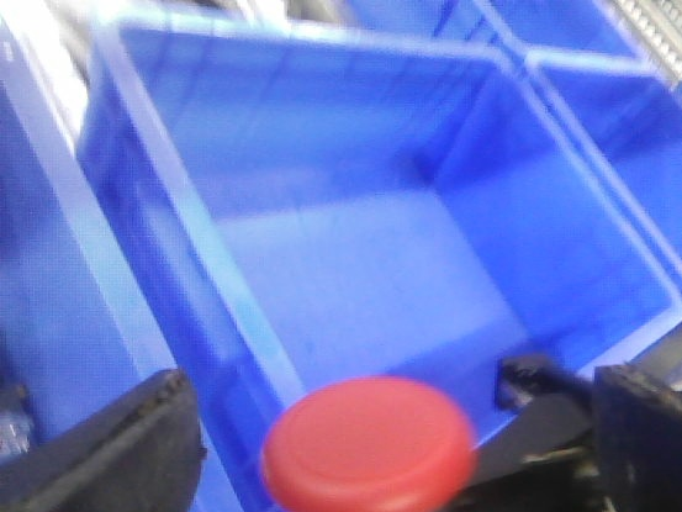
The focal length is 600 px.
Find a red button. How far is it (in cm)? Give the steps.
Pixel: (368, 455)
Opposite edges: (268, 487), (468, 422)
Size in pixels = √((468 - 268)² + (487 - 422)²) = 210 px
True size ≈ 4.4 cm
Distance = focal length · true size / size in pixels = 600 · 4.4 / 210 = 12.6 cm
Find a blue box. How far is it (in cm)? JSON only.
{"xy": [80, 333], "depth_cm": 28.2}
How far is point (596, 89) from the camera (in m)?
0.872
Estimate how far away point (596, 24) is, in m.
1.084
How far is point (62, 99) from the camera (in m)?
0.499
